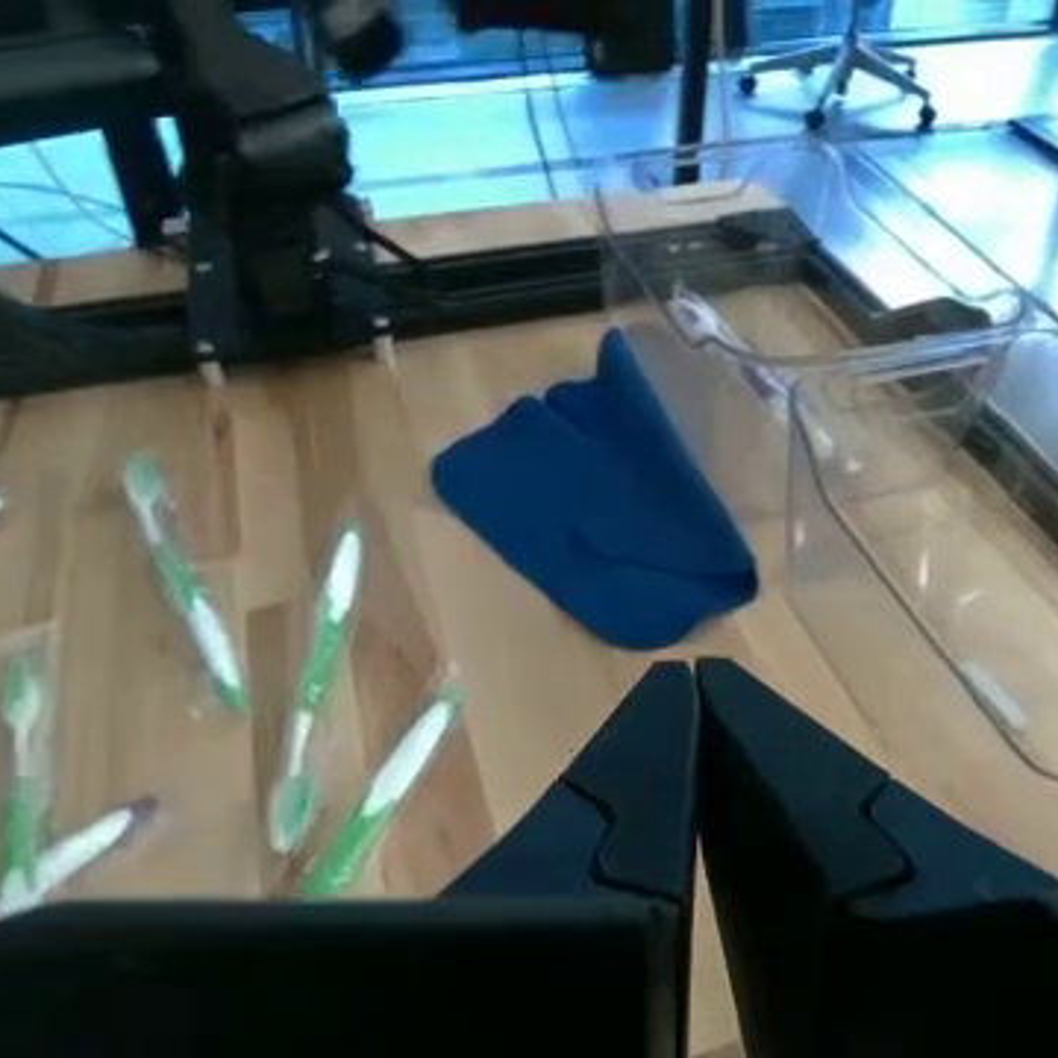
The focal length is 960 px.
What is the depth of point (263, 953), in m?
0.034
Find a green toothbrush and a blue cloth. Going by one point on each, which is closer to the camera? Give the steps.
Green toothbrush: pixel (298, 789), depth: about 37.3 cm
Blue cloth: pixel (574, 483), depth: about 52.0 cm
Depths: 37.3 < 52.0
Answer: green toothbrush
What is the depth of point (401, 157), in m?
2.940
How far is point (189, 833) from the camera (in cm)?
36.0
